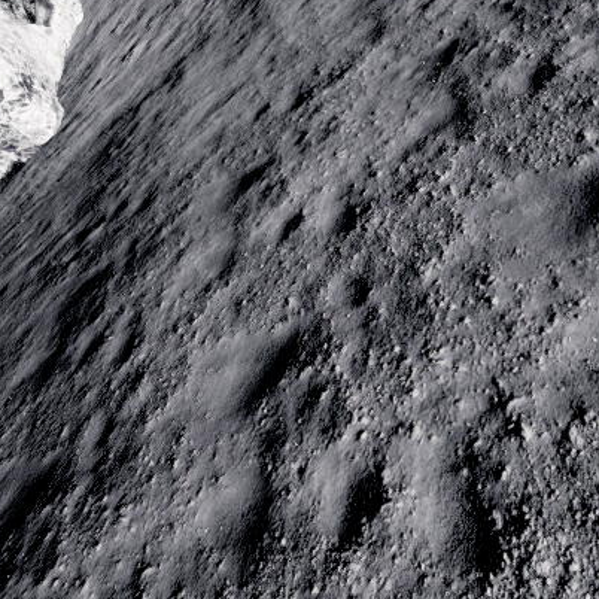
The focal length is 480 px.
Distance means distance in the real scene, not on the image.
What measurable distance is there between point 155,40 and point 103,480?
17.2 meters

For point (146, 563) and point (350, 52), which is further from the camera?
point (350, 52)

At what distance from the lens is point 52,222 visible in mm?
13324

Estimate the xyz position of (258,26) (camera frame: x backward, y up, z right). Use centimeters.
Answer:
(-1323, 810, -121)

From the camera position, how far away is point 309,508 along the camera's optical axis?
4.79 meters

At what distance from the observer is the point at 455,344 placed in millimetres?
4824

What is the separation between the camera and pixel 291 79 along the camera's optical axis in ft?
33.4

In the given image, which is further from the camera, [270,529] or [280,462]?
[280,462]

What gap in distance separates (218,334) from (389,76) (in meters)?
5.45

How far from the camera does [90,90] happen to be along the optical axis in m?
19.3

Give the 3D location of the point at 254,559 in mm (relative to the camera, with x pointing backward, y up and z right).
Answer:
(-4836, -2404, -419)

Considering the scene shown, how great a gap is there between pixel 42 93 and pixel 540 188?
19.5m

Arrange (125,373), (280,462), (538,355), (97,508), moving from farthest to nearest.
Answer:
(125,373) → (97,508) → (280,462) → (538,355)

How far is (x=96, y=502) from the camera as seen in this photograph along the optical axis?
638 cm

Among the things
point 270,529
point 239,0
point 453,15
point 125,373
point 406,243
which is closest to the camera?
point 270,529

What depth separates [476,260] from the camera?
5.20 metres

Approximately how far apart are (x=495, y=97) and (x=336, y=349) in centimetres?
425

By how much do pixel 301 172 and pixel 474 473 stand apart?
17.9 ft

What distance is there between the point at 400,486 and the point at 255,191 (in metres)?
5.64

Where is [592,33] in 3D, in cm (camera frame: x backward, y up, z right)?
(-609, 368, 405)

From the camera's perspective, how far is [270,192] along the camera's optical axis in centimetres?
814

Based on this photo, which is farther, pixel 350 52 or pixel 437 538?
pixel 350 52

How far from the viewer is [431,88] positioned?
289 inches
